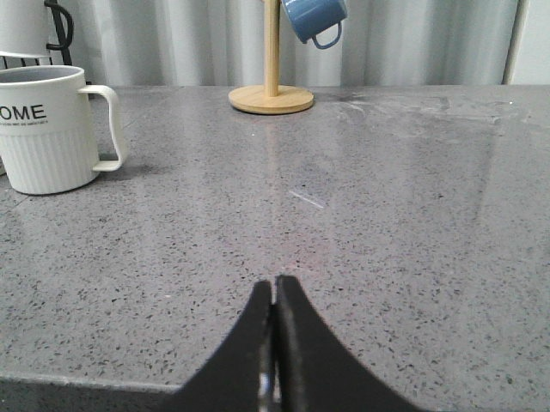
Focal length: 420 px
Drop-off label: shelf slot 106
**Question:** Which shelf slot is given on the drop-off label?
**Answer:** Slot 106

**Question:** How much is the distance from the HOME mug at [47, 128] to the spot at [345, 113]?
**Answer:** about 14.6 inches

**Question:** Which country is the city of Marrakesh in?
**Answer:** Morocco

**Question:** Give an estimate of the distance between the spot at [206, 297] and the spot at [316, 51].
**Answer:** about 23.6 inches

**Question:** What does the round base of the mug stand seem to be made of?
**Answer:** It seems to be made of light-coloured wood.

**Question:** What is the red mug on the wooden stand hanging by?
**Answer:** Its handle, but that mug is blue.

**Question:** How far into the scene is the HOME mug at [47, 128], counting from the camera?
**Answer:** about 13.0 inches

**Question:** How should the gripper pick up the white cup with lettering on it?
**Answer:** Grip the handle gently and keep it upright.

